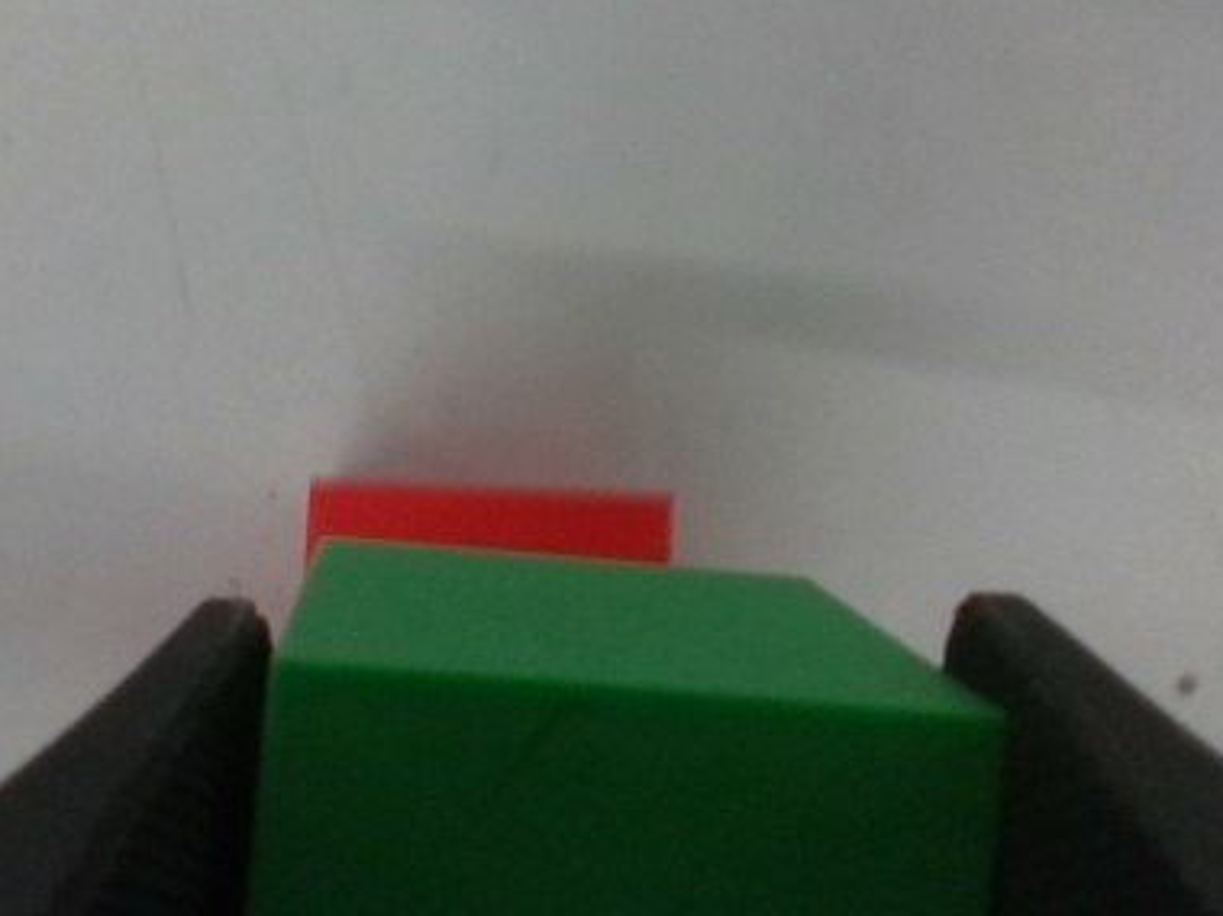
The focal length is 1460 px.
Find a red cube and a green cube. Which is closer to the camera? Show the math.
Red cube: at (488, 524), depth: about 23.5 cm
Green cube: at (630, 756), depth: about 10.2 cm
Compare the depths: 10.2 < 23.5
Answer: green cube
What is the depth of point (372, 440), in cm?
24.3
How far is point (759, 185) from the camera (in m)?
0.255
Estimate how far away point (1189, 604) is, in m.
0.256
